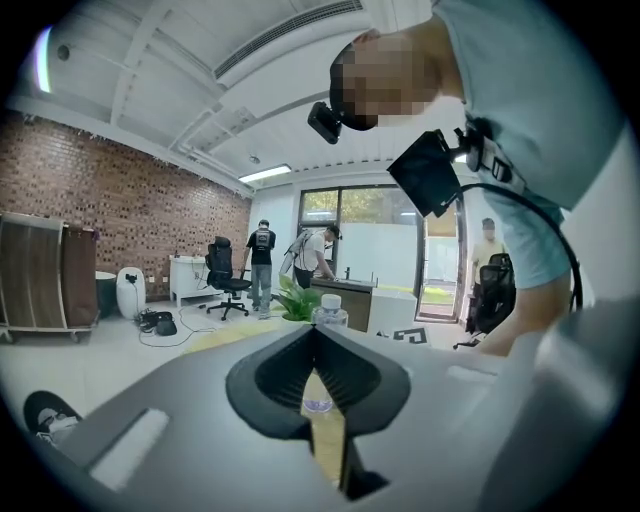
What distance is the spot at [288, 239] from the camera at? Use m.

3.36

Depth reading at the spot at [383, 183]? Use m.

2.76

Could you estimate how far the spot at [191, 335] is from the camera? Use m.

1.30

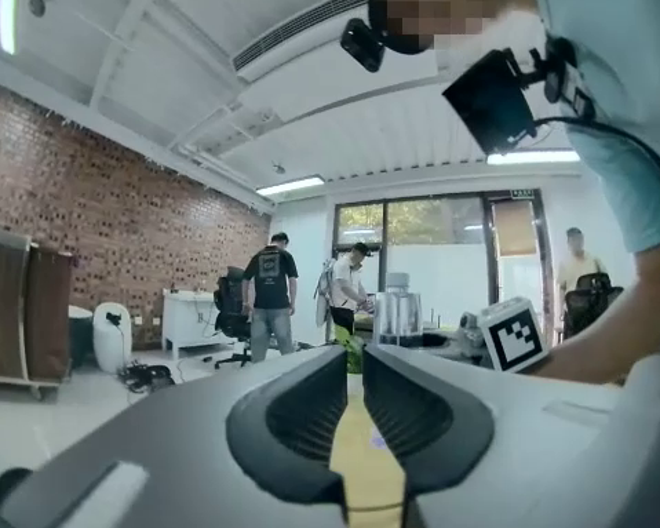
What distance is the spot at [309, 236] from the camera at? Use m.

3.82

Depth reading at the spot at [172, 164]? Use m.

2.44

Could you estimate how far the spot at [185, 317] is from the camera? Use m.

2.46

